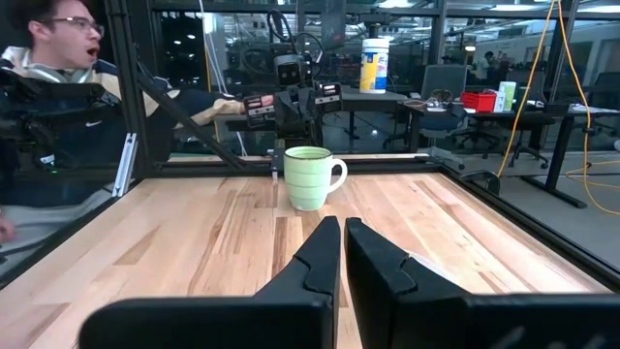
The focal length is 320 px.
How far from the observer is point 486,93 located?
2.615 metres

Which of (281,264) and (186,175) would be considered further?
(186,175)

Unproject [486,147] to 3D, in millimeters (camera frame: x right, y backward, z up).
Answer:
(2079, -3770, 346)

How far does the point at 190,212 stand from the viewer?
0.568m

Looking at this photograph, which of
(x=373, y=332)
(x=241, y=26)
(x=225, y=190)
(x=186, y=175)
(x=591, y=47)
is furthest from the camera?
(x=591, y=47)

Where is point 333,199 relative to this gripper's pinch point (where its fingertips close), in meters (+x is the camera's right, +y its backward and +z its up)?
(0.025, -0.526, -0.028)

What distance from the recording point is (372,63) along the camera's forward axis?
1.332 metres

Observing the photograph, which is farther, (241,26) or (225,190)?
(241,26)

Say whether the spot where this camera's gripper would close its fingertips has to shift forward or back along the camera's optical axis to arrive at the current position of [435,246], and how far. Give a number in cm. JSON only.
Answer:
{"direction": "forward", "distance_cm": 36.0}

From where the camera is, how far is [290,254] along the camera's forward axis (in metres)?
0.444

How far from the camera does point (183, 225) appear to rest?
1.716 feet

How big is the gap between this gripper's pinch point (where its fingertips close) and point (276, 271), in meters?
0.320

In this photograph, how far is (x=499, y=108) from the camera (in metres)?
2.622

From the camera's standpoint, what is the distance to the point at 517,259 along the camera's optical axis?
1.435 ft

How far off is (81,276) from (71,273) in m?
0.019

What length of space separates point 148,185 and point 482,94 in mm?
2699

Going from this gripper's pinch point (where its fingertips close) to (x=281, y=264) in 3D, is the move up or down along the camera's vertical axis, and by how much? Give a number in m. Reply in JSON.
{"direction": "down", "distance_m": 0.101}

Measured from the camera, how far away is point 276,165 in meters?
0.751

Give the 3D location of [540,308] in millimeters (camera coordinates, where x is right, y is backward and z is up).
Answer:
(25, -34, -15)

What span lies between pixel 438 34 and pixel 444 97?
3.826ft

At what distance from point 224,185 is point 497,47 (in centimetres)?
413.2

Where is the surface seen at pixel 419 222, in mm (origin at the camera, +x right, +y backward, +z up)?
(181, -543, -81)

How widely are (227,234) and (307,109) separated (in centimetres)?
25.4

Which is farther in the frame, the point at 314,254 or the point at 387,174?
the point at 387,174

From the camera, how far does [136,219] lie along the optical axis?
0.540m

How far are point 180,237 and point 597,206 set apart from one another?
3563 mm

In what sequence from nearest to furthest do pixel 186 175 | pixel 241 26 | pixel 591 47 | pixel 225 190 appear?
pixel 225 190
pixel 186 175
pixel 241 26
pixel 591 47
